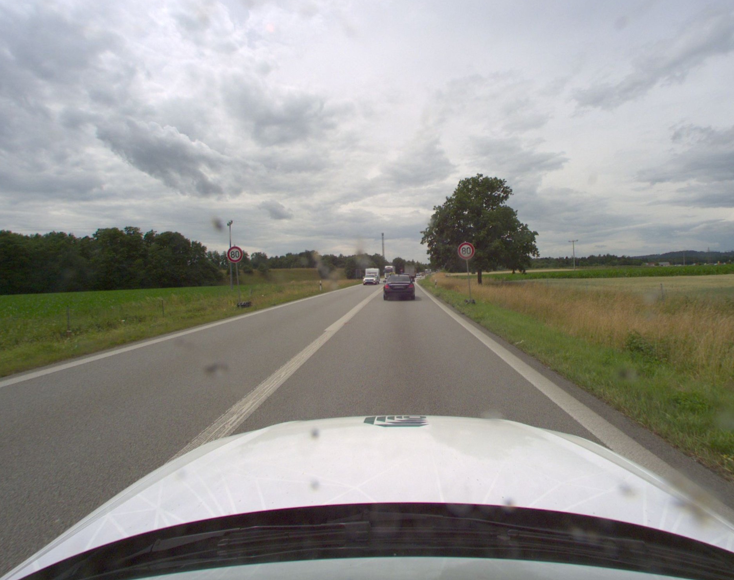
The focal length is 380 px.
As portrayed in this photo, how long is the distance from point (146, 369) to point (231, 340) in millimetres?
2684

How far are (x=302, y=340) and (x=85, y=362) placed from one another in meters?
4.02

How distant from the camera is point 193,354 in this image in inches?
305

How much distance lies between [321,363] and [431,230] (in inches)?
1351

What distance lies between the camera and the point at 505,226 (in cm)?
3642

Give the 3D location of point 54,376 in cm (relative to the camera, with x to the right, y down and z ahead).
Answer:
(-494, 134, 647)

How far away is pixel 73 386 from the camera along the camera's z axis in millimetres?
5755

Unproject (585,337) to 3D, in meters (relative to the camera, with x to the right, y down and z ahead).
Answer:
(5.61, 1.19, 9.50)

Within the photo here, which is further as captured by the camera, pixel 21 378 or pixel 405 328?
pixel 405 328

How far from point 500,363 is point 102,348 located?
8260 millimetres

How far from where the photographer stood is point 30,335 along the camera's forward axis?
43.7 ft

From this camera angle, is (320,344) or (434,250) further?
(434,250)

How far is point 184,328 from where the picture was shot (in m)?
11.7

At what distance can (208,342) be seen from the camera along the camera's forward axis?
30.3ft

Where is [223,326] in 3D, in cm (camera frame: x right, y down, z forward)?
(-435, 107, 1206)

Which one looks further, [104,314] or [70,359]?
[104,314]

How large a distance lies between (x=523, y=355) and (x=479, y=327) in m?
3.57

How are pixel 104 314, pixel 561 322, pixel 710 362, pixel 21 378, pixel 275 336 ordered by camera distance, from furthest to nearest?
pixel 104 314 → pixel 561 322 → pixel 275 336 → pixel 21 378 → pixel 710 362

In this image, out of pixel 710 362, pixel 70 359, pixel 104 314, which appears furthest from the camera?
pixel 104 314

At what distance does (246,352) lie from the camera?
26.0 feet

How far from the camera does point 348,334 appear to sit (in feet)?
31.7

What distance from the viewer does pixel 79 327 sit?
15080 mm

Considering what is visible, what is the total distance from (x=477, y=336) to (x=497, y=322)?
2.02 metres
